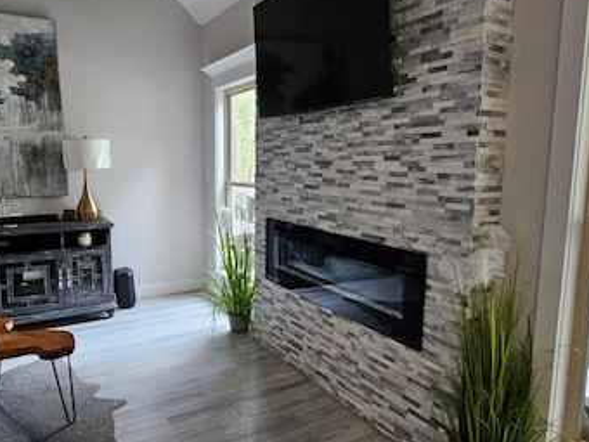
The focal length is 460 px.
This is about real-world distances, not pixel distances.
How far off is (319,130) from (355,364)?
54.7 inches

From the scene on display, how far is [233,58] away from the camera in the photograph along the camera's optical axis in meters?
4.11

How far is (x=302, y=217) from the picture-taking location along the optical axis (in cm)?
306

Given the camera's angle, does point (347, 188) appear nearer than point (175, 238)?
Yes

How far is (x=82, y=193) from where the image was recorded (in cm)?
435

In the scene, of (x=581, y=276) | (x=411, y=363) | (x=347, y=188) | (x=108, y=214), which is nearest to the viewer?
(x=581, y=276)

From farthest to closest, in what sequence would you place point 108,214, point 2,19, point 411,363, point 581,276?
point 108,214
point 2,19
point 411,363
point 581,276

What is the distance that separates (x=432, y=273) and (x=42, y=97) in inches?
145

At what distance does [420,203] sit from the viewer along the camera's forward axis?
215cm

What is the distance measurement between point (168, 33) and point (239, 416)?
147 inches

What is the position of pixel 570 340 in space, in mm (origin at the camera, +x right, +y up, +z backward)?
(1094, -474, -1827)

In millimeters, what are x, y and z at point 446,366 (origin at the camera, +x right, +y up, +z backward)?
(675, -648, -2052)

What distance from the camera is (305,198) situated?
3.01 meters

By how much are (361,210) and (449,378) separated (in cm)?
95

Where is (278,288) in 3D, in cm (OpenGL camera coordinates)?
(-12, -49, -334)

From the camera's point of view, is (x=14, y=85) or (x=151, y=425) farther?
(x=14, y=85)

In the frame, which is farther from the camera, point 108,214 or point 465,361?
point 108,214

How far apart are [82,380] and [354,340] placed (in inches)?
69.2

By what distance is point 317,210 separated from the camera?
9.50 feet

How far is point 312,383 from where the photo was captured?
9.65 feet

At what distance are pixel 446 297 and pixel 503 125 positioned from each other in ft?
2.52

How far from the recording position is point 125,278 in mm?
4376

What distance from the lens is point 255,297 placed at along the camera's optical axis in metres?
3.64
